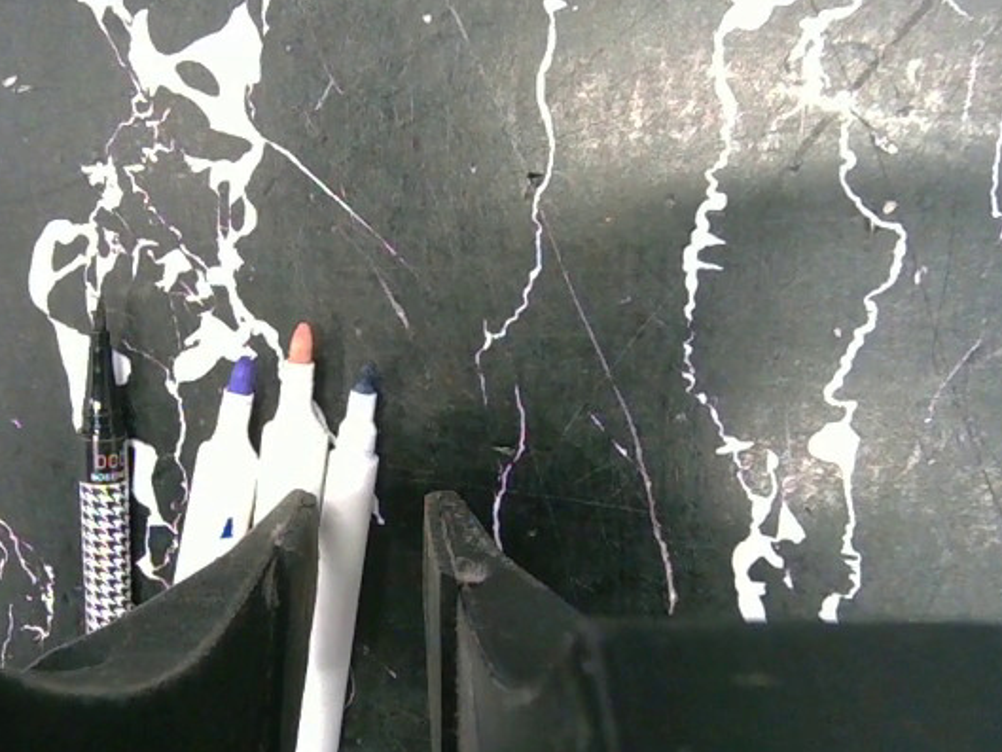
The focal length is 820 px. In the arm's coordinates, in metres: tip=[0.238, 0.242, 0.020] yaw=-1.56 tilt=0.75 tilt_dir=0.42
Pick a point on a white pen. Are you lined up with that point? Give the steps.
White pen: pixel (351, 470)
Where the gripper would land if lowered straight down: (374, 505)
Gap right in the picture ≈ -0.004 m
Gap up in the picture ≈ 0.007 m
Picture right, in the arm's axes = (cos(yaw), sin(yaw)) = (cos(-1.56), sin(-1.56)) = (0.011, -1.000)
Picture up, in the arm's axes = (-sin(yaw), cos(yaw)) = (1.000, 0.011)
Move = gap right * picture right + gap up * picture up = -0.004 * (0.011, -1.000) + 0.007 * (1.000, 0.011) = (0.007, 0.004) m
Target = tip + move = (0.238, 0.242) + (0.007, 0.004) = (0.245, 0.246) m
Distance to move = sqrt(0.007^2 + 0.004^2) = 0.008 m
Lined up (within 0.02 m)? 0.008 < 0.02, so yes
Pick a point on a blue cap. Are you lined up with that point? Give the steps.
Blue cap: pixel (239, 385)
Where the gripper would land if lowered straight down: (374, 505)
Gap right in the picture ≈ -0.026 m
Gap up in the picture ≈ 0.021 m
Picture right, in the arm's axes = (cos(yaw), sin(yaw)) = (cos(-1.56), sin(-1.56)) = (0.011, -1.000)
Picture up, in the arm's axes = (-sin(yaw), cos(yaw)) = (1.000, 0.011)
Move = gap right * picture right + gap up * picture up = -0.026 * (0.011, -1.000) + 0.021 * (1.000, 0.011) = (0.021, 0.026) m
Target = tip + move = (0.238, 0.242) + (0.021, 0.026) = (0.259, 0.268) m
Distance to move = sqrt(0.021^2 + 0.026^2) = 0.033 m
Lined up (within 0.02 m)? 0.033 >= 0.02, so no
